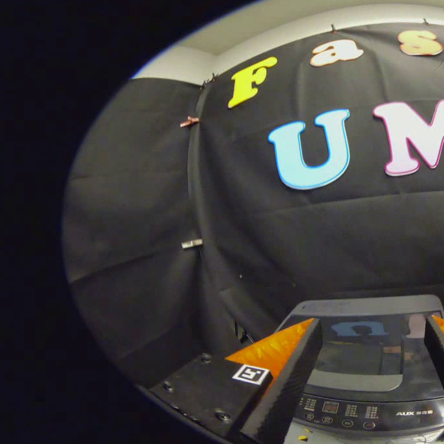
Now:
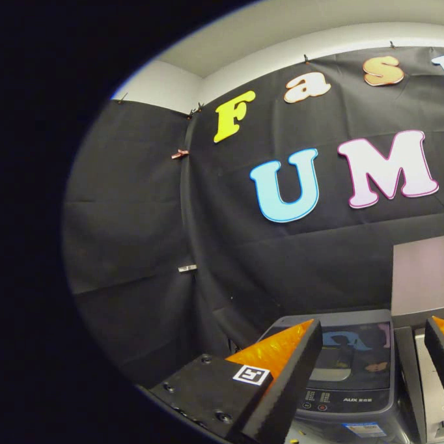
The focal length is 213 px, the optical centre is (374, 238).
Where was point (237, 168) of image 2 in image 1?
[254, 131]
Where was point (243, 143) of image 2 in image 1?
[262, 106]
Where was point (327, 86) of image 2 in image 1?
[359, 52]
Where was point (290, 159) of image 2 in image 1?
[317, 120]
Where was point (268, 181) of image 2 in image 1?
[289, 144]
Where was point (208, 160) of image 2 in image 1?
[221, 126]
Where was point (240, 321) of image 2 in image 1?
[250, 303]
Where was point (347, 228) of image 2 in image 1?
[381, 198]
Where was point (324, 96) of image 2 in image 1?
[356, 60]
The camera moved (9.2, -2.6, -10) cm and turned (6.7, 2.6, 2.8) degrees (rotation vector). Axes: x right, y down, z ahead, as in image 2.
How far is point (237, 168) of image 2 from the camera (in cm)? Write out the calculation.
Match in image 1: (254, 131)
Lens distortion: too large to triangulate
Depth by eye ≈ 82.5 cm
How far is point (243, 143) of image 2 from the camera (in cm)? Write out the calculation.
Match in image 1: (262, 106)
Lens distortion: too large to triangulate
Depth by eye ≈ 81.0 cm
